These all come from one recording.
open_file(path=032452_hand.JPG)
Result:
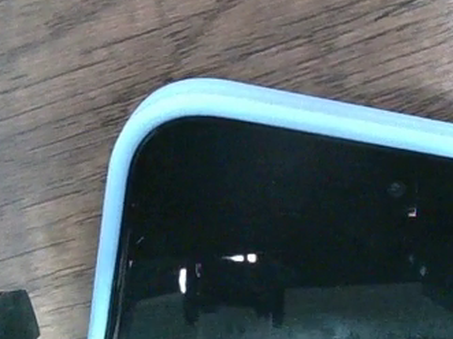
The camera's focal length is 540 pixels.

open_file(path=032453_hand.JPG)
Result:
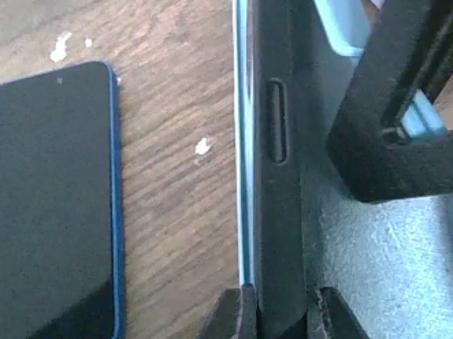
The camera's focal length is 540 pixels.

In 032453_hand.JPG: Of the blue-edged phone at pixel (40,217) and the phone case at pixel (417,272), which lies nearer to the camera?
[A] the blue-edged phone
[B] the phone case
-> [B] the phone case
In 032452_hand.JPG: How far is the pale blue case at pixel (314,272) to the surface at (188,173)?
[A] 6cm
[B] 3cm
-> [B] 3cm
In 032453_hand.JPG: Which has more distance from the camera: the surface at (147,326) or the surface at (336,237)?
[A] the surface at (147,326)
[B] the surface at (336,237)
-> [A] the surface at (147,326)
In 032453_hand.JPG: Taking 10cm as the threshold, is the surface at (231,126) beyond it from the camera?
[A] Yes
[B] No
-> [A] Yes
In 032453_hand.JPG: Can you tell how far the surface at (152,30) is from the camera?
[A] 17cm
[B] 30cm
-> [B] 30cm
